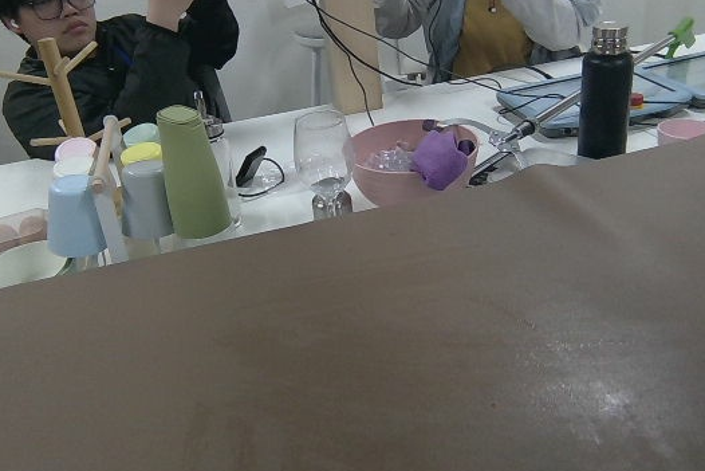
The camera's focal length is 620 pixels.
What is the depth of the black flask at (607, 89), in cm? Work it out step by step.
Physical size ≈ 6.6 cm
Edges: (582, 88), (630, 91)
Size in the image = √((630 − 582)² + (91 − 88)²) = 48 px
Depth = focal length × physical size ÷ size in the image = 620 × 6.6 ÷ 48 = 85.2 cm
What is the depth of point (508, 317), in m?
0.534
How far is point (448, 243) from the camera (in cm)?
64.4
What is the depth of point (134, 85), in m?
1.165
